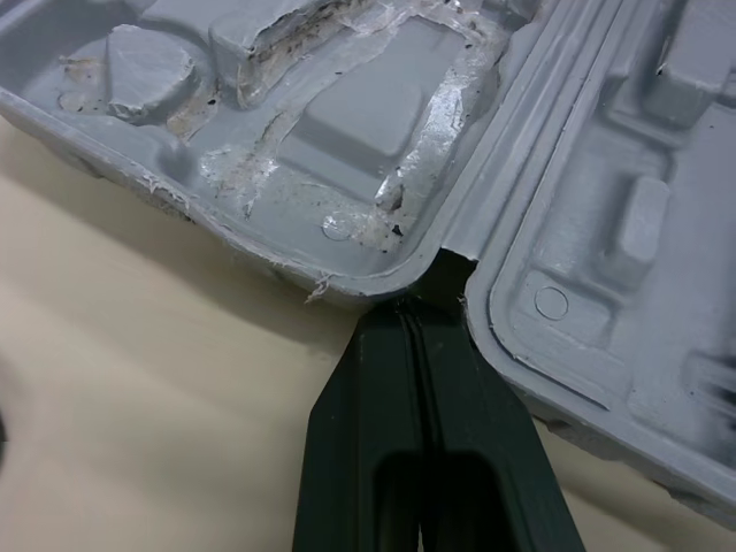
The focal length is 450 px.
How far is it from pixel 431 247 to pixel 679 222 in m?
0.074

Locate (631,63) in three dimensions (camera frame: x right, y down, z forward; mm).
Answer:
(72, -58, 121)

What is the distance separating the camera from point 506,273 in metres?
0.084

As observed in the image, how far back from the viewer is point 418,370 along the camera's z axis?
0.222ft

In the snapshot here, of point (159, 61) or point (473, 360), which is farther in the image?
point (159, 61)

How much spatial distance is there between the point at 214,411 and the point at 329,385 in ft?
0.160

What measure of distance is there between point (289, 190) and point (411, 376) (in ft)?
0.196

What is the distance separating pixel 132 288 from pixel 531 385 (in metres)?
0.099

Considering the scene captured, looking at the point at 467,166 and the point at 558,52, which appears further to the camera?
the point at 558,52

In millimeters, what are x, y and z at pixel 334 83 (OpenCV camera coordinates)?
(-8, -50, 117)

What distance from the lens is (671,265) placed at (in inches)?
4.21

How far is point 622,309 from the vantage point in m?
0.100

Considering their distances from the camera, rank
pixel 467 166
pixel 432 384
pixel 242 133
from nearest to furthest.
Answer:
pixel 432 384 < pixel 467 166 < pixel 242 133

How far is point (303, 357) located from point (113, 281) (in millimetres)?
55

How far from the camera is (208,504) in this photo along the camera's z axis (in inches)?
3.84

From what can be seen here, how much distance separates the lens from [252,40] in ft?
0.355

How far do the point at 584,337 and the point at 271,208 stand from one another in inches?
2.92

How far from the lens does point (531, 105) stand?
0.338ft

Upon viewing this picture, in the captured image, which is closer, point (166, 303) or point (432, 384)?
point (432, 384)

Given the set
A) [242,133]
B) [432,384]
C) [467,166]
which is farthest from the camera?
[242,133]

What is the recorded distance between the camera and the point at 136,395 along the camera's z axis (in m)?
0.108

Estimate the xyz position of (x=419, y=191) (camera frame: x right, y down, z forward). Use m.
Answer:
(0.013, -0.020, 0.109)

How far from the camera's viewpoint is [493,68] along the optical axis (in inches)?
4.96
